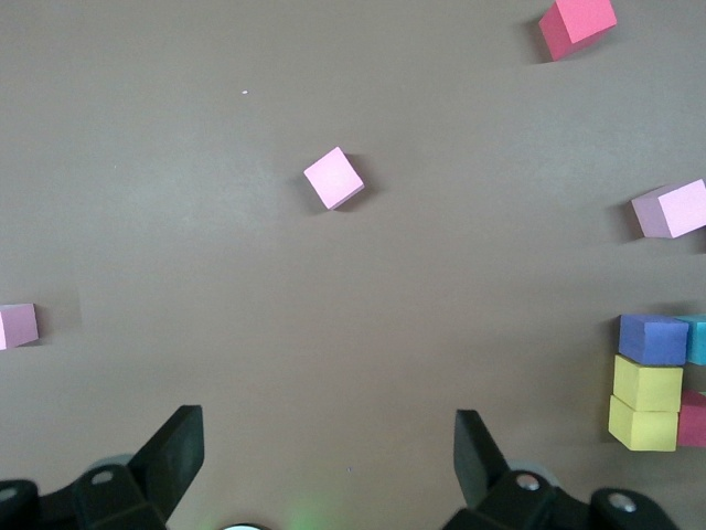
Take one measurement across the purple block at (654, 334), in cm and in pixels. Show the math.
Physical size ≈ 6.9 cm
Endpoints: (654, 315), (654, 364)
Size in pixels = 364 - 315 = 49 px
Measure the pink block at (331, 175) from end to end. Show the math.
Physical size ≈ 6.6 cm
Endpoints: (320, 159), (347, 199)
Size in pixels = sqrt((347 - 320)^2 + (199 - 159)^2) = 48 px
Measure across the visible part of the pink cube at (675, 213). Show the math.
Physical size ≈ 6.9 cm
Endpoints: (665, 185), (683, 233)
Size in pixels = sqrt((683 - 665)^2 + (233 - 185)^2) = 51 px
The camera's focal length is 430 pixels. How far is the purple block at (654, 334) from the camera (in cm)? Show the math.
Depth = focal length * physical size / size in pixels = 430 * 6.9 / 49 = 60.6 cm
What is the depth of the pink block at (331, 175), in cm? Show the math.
Depth = focal length * physical size / size in pixels = 430 * 6.6 / 48 = 59.1 cm
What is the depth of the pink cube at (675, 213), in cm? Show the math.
Depth = focal length * physical size / size in pixels = 430 * 6.9 / 51 = 58.2 cm
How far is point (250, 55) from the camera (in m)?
0.632
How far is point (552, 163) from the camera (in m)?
0.623
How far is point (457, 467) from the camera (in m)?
0.149
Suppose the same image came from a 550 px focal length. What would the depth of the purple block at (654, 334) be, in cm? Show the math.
Depth = focal length * physical size / size in pixels = 550 * 6.9 / 49 = 77.4 cm
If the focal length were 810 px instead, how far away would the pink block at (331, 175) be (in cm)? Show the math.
Depth = focal length * physical size / size in pixels = 810 * 6.6 / 48 = 111.4 cm
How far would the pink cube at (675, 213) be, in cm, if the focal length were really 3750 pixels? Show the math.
Depth = focal length * physical size / size in pixels = 3750 * 6.9 / 51 = 507.4 cm
